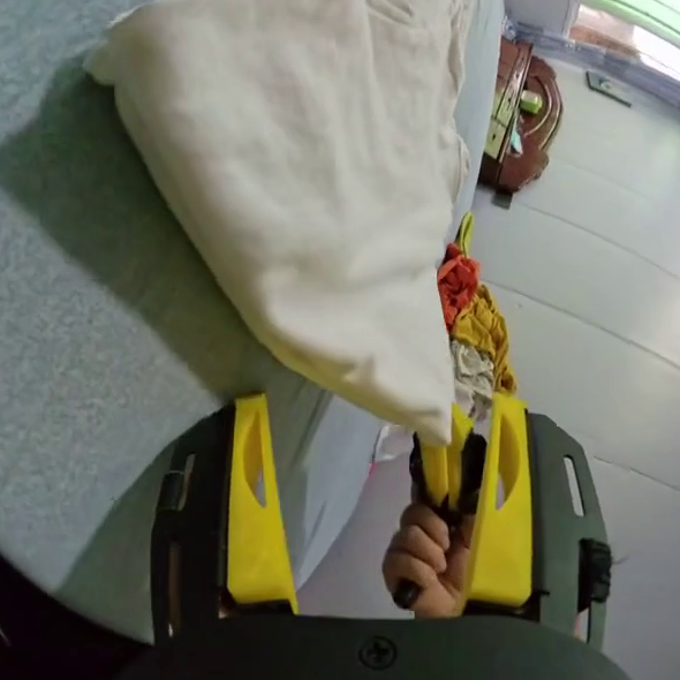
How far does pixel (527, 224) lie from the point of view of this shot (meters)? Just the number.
1.77
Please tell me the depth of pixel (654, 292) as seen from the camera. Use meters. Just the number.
1.45
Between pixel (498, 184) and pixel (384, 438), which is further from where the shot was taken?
pixel (498, 184)
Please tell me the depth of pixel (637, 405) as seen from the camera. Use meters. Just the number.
1.24
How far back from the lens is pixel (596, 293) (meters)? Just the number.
1.52
